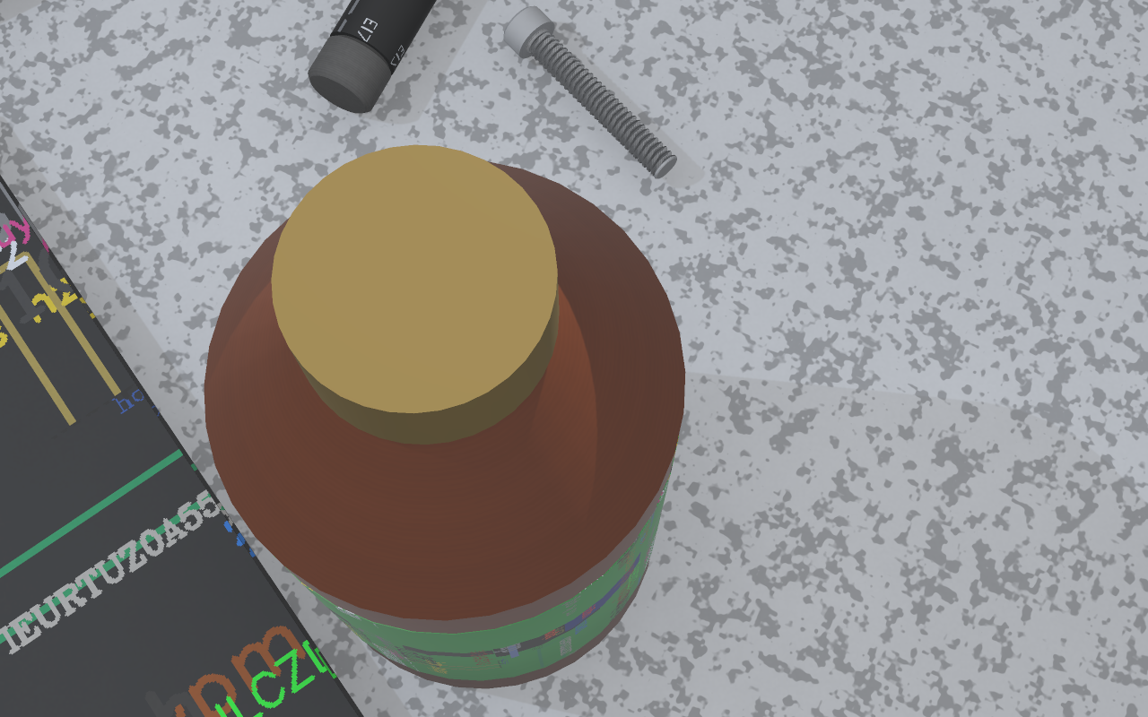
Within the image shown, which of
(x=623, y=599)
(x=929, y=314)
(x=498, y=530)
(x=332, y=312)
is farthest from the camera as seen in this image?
(x=929, y=314)

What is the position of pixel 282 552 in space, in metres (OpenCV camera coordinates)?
(-0.036, 0.024, 0.192)

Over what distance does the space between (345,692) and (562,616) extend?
0.240 feet

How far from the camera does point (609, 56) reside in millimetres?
311

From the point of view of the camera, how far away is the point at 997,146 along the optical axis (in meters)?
0.304

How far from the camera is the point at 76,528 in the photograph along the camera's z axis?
0.271 meters

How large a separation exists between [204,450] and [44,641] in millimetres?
44

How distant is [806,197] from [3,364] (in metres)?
0.152

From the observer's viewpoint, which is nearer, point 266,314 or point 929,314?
point 266,314

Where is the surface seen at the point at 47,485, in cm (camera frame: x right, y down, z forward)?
(-9.2, 2.2, 27.3)

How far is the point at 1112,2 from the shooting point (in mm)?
314

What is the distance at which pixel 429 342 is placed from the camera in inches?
6.38

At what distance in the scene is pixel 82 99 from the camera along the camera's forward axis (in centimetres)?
30.8

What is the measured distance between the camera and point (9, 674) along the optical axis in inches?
10.37

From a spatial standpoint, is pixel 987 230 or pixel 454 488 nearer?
pixel 454 488

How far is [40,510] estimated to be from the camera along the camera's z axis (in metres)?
0.272

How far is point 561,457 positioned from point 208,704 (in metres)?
0.109
